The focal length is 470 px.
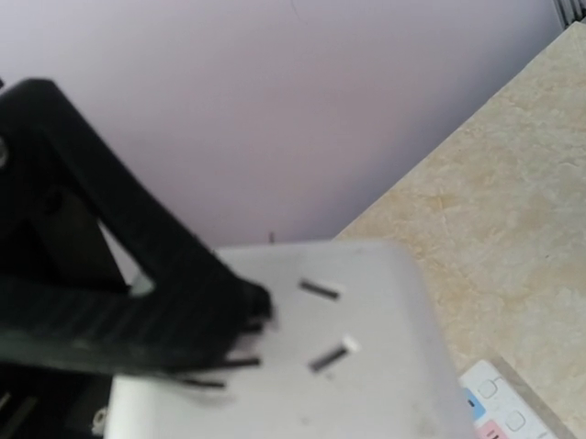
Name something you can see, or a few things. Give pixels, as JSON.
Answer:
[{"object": "block", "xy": [331, 356]}]

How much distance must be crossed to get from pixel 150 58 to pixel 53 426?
1.753 feet

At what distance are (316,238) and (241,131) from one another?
8.99 inches

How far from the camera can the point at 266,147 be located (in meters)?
0.660

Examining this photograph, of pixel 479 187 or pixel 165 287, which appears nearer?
pixel 165 287

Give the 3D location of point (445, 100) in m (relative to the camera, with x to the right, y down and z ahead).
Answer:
(0.247, -0.192, 0.726)

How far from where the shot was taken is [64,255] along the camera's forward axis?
10.9cm

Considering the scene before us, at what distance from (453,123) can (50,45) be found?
61.3 cm

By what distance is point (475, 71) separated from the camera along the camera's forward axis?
28.28 inches

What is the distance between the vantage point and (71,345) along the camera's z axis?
6.8cm

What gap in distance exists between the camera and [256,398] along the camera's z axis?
0.077m

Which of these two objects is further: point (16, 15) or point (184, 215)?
point (184, 215)

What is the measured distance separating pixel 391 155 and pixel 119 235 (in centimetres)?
69.2

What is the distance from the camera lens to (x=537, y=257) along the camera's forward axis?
0.495 metres

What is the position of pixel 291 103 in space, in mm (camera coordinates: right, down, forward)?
(-2, -162, 642)

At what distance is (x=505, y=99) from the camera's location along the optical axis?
67.5 cm

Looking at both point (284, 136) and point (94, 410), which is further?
point (284, 136)

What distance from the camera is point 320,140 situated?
684 mm
